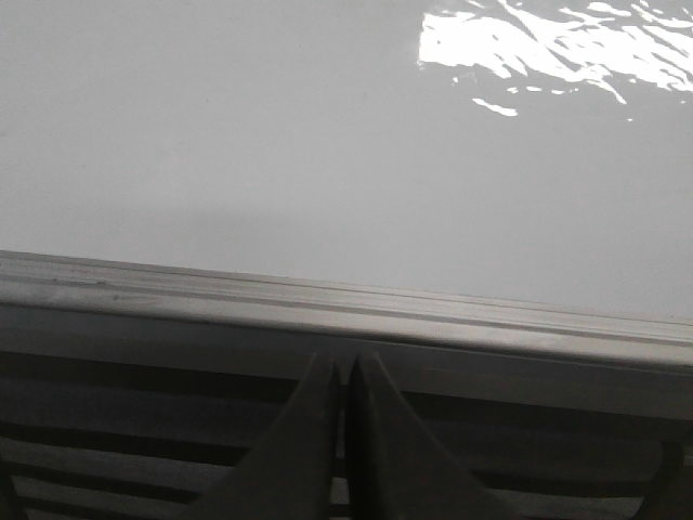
> What distance separates pixel <543, 263> from the camera? I need it in centimeters.
21.3 cm.
> Distance of pixel <609, 159> from the lens? I need it in centimeters.
21.6 cm.
> For this image, determine the depth of pixel <639, 187>. I need it in centimeters.
21.5 cm.
